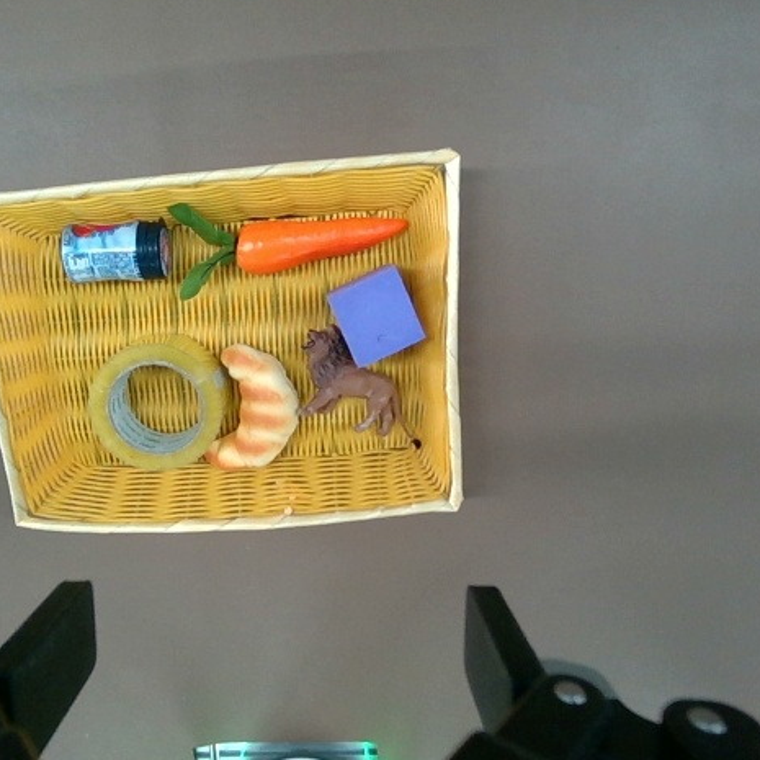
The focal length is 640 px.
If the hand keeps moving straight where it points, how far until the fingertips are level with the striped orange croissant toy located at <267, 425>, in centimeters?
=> 38.2
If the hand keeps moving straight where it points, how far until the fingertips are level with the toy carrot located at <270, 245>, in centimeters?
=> 36.7
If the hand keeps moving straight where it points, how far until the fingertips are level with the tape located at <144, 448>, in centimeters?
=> 38.1
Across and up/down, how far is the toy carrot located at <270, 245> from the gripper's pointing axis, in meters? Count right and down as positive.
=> [-0.032, -0.119]
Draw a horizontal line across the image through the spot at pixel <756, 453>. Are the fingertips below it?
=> yes
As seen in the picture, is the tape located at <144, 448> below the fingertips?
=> no
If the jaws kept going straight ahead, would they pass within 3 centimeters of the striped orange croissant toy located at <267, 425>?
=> no
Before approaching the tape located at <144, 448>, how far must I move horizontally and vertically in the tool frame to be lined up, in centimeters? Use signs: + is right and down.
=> [-14.4, 5.2]
